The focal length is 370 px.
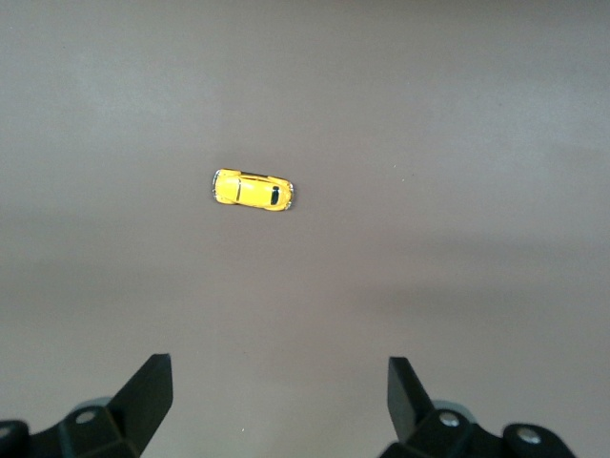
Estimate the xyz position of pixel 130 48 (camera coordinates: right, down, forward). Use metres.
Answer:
(-0.239, -0.246, 0.493)

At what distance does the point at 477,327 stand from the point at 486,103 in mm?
330

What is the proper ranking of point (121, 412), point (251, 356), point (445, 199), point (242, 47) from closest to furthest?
1. point (121, 412)
2. point (242, 47)
3. point (445, 199)
4. point (251, 356)

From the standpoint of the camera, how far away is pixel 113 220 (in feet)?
1.773

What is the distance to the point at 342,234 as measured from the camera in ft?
1.774

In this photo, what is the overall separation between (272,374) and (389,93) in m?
0.457

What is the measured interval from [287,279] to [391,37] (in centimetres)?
36.5

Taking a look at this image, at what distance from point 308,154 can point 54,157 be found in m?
0.363

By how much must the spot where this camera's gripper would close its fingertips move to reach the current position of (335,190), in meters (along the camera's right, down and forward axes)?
(0.050, -0.117, 0.365)

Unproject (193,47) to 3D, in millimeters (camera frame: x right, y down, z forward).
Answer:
(-154, -247, 493)

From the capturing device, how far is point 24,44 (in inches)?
19.44

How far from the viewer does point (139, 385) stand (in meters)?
0.124

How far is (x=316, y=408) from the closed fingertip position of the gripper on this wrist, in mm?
491

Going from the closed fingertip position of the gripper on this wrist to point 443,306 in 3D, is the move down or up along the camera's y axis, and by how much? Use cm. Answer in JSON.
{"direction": "down", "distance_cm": 5.6}

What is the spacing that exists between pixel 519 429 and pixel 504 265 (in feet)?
1.657

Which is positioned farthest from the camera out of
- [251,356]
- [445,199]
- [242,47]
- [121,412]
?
[251,356]

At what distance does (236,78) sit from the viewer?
1.643 feet

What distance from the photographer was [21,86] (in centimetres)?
50.4

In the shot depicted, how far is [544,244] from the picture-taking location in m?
0.538

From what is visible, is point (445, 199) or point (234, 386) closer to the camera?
point (445, 199)

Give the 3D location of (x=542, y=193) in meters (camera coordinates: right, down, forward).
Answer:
(0.337, -0.053, 0.524)

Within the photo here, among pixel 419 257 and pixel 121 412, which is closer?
pixel 121 412

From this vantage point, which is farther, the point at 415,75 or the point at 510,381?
the point at 510,381

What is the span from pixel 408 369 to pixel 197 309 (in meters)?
0.484

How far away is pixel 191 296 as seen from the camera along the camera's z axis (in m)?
0.562

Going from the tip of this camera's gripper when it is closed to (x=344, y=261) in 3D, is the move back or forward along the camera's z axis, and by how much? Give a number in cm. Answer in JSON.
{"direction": "forward", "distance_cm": 38.5}

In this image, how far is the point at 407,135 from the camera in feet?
1.680
